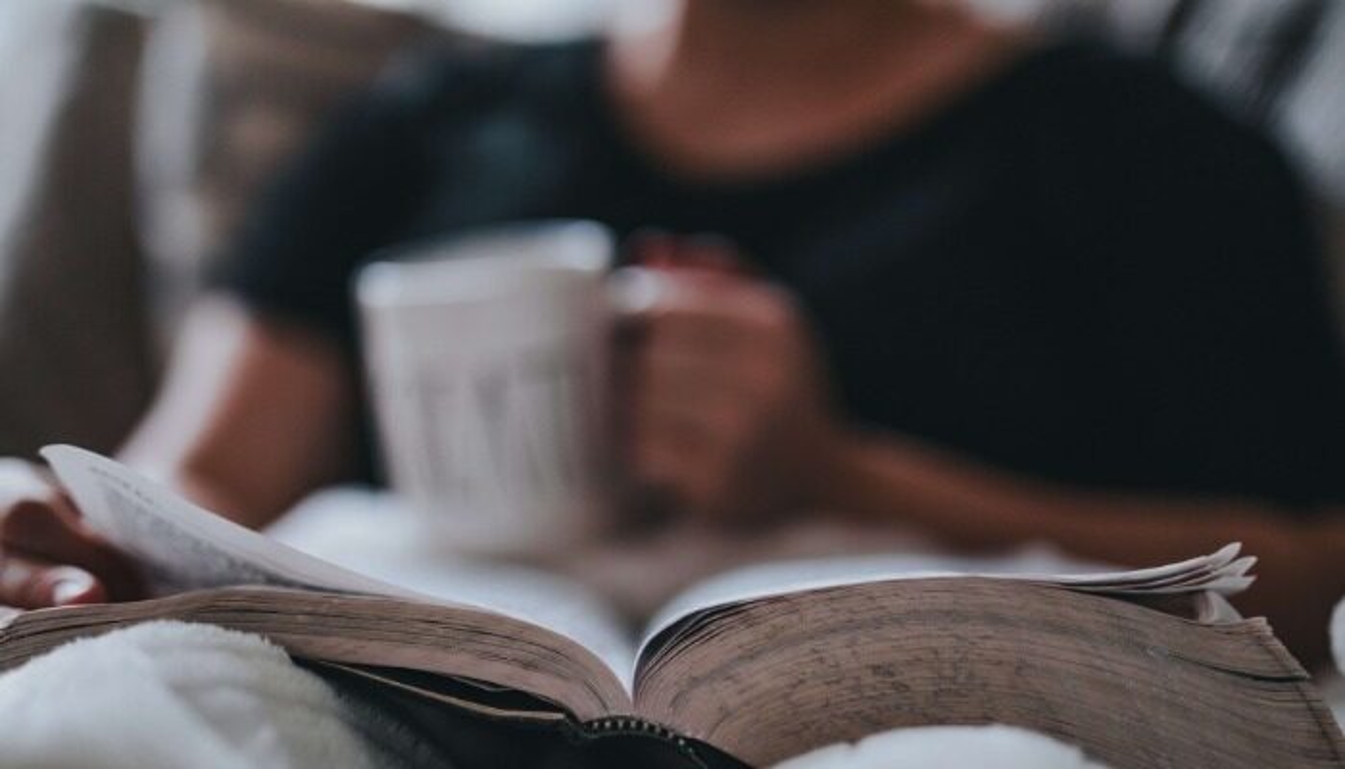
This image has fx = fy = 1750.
Estimate how far from the lens the white ceramic mug is. (in cm) Digits only.
Answer:
52.8
Which lies at a shorter distance from the camera: the surface at x=1109, y=348 or the surface at x=1025, y=604?
Answer:
surface at x=1025, y=604
From the camera's point of view, which is nearer: the surface at x=1107, y=166 or the surface at x=544, y=420?
Answer:
surface at x=544, y=420
